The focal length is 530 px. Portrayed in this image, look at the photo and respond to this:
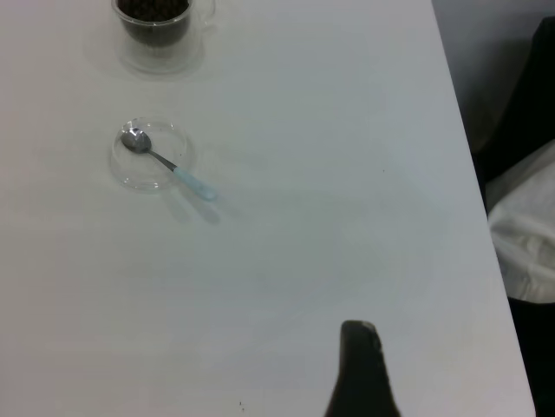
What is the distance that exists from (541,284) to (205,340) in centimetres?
43.3

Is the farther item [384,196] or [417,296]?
[384,196]

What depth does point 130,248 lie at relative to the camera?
0.505 metres

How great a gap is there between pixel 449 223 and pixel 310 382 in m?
0.219

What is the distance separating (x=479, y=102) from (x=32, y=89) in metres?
0.798

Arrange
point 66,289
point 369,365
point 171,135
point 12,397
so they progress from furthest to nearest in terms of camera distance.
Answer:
1. point 171,135
2. point 66,289
3. point 12,397
4. point 369,365

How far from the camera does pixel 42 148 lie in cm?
55.4

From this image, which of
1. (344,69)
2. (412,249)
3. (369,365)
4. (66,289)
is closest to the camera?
(369,365)

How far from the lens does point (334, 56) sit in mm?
653

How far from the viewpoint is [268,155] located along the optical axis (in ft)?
1.872

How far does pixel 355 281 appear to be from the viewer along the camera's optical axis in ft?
1.650

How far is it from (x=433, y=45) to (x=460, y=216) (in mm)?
250

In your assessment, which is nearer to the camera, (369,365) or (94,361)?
(369,365)

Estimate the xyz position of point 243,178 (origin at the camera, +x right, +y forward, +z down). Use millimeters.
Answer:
(-31, 553, -37)

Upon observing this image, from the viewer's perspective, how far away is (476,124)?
1.074 metres

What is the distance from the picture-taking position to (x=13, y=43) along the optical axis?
2.063 ft

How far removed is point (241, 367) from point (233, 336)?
2.7 centimetres

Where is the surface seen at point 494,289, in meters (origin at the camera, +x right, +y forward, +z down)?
(0.212, 0.509, 0.073)

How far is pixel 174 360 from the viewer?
0.454 metres

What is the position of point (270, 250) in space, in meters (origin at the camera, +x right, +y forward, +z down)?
(-0.003, 0.513, 0.036)

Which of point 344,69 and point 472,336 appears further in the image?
point 344,69

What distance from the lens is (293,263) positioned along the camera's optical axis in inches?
19.99

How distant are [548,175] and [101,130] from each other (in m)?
0.527
